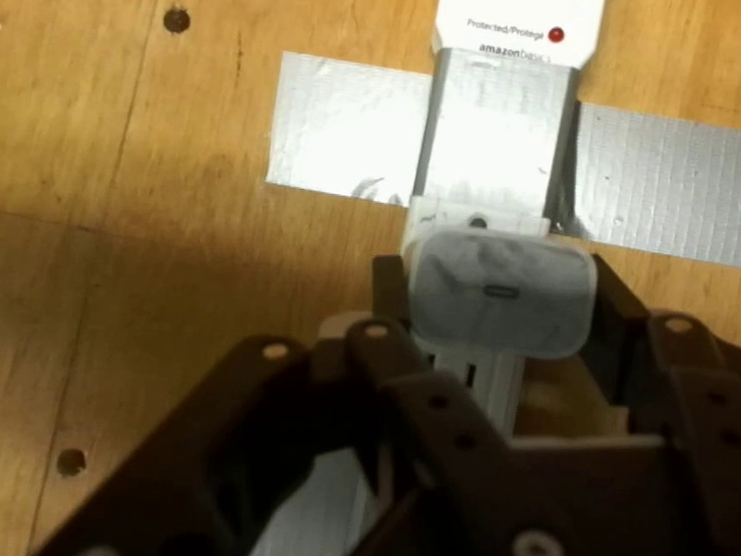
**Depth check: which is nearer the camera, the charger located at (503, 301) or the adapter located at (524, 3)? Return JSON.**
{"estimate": "charger"}

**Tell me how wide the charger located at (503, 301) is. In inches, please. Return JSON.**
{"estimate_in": 1.2}

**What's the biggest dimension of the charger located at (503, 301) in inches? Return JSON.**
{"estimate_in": 1.8}

